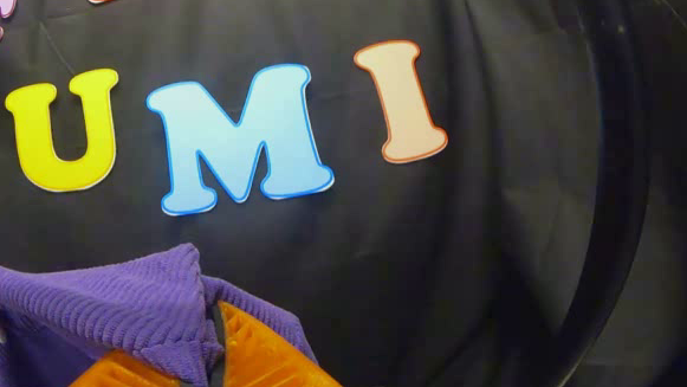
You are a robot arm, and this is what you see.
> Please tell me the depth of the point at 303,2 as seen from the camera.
Depth: 78.5 centimeters.
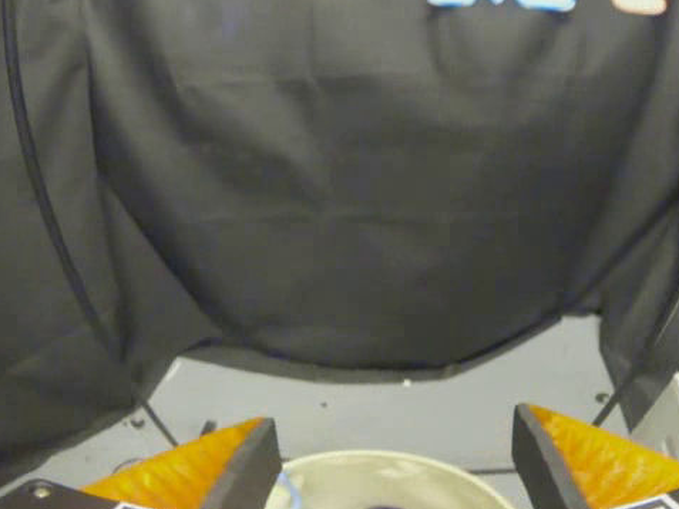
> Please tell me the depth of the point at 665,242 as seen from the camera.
Depth: 109.2 centimeters.
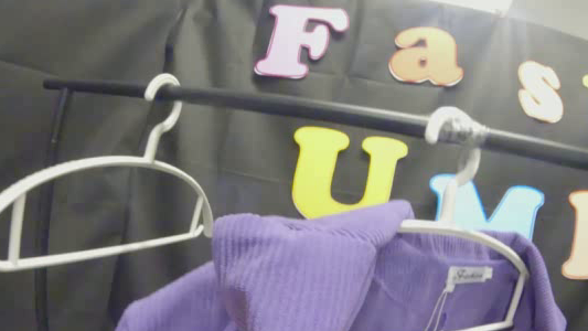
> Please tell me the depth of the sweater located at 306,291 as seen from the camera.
Depth: 12.3 centimeters.
